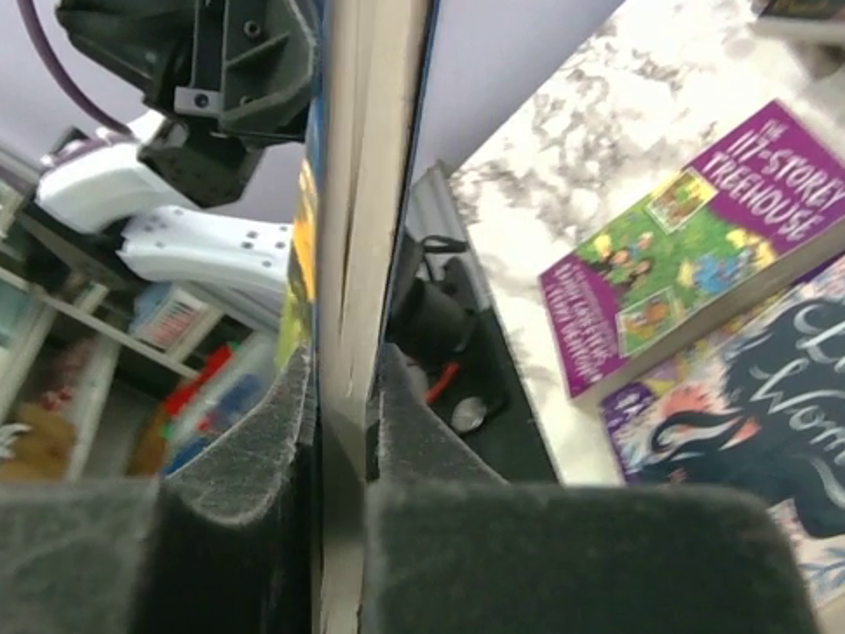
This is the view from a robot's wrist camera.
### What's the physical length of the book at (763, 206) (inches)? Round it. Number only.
8

